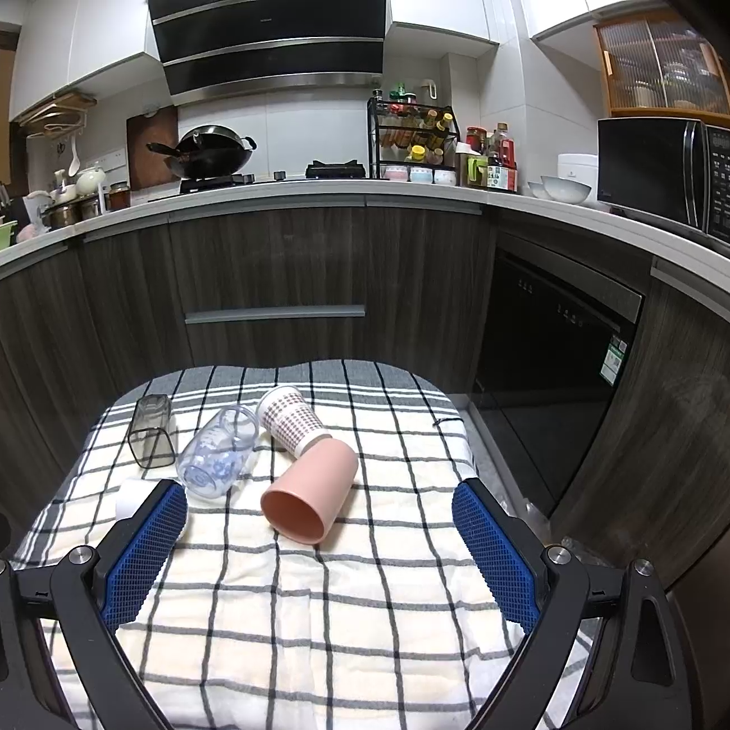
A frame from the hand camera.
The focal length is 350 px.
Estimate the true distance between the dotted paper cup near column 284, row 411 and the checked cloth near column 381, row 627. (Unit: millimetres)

approx 276 mm

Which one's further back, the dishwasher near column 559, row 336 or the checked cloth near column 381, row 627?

The dishwasher lies farther out.

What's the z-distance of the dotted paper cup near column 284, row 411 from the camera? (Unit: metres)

It's about 0.433 m away.

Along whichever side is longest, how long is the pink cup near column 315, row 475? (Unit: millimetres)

It measures roughly 120 mm.

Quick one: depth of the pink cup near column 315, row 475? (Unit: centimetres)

Roughly 32.9 cm.

